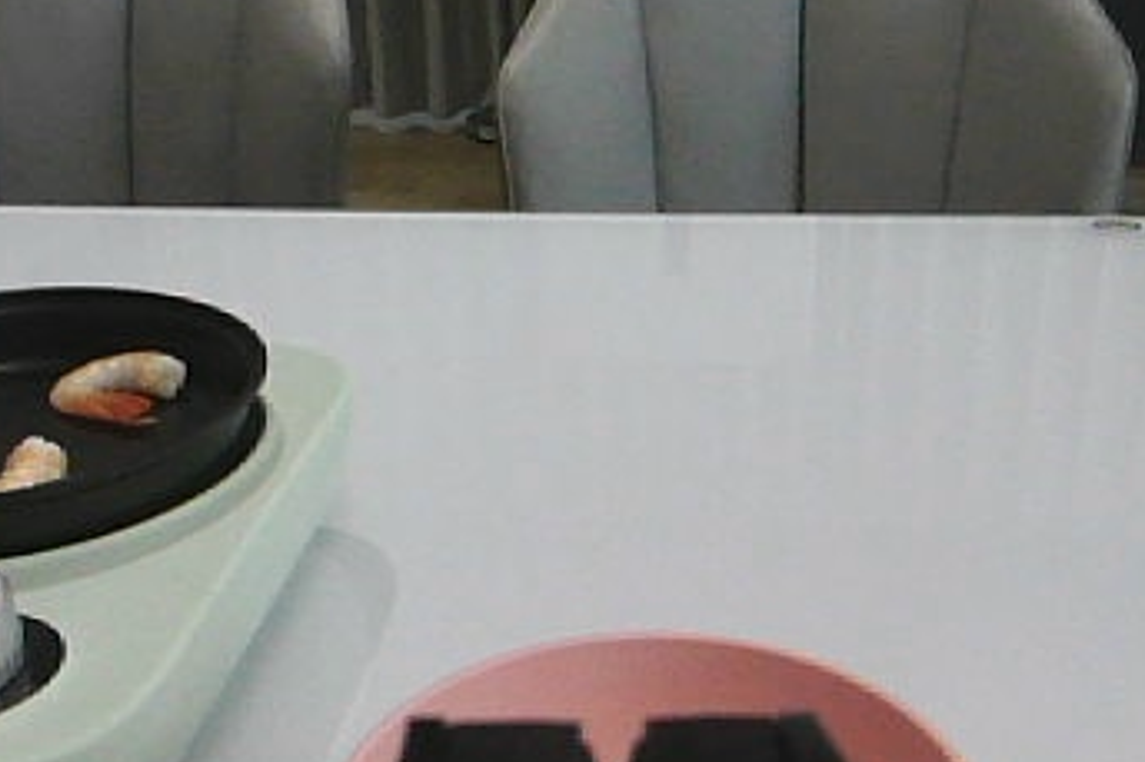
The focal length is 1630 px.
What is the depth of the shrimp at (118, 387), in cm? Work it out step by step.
Actual size ≈ 4.1 cm
Opposite edges: (54, 387), (181, 387)
Size in pixels = 181 - 54 = 127 px
Distance from the camera = focal length × actual size / size in pixels = 1630 × 4.1 / 127 = 52.6 cm
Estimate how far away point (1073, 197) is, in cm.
122.5
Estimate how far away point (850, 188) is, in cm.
133.9
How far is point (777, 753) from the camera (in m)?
0.106
